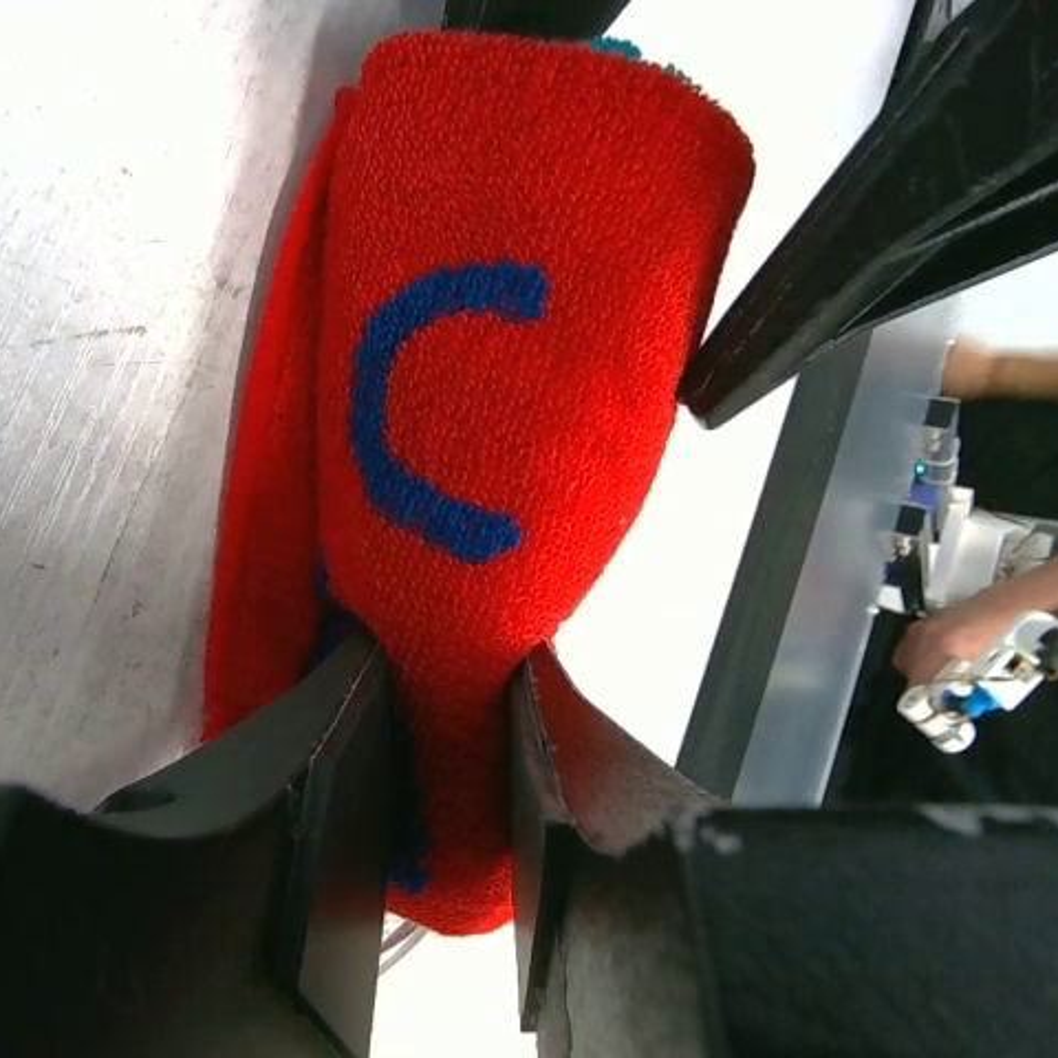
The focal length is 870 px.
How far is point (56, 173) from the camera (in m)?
0.103
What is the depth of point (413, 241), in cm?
11.8
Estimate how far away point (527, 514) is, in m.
0.119
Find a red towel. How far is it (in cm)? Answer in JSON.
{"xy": [497, 274], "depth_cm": 11.6}
